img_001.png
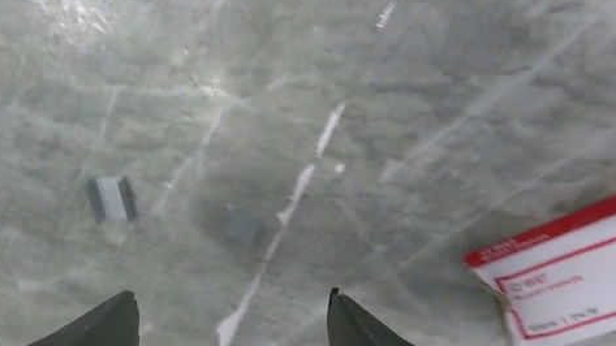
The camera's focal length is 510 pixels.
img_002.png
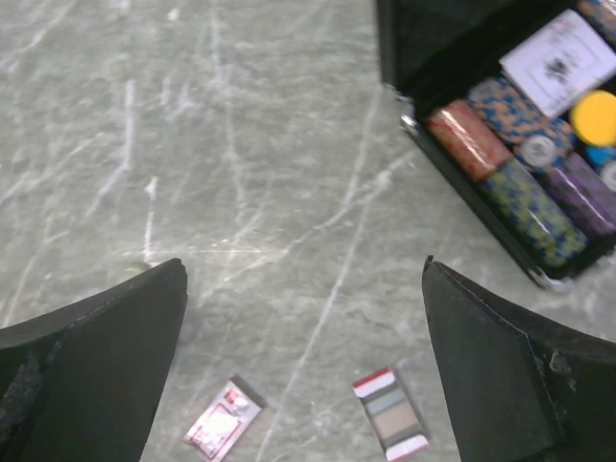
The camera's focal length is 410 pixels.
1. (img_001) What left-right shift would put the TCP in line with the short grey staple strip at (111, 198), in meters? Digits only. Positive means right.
-0.04
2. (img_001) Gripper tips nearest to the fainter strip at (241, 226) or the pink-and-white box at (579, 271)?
fainter strip
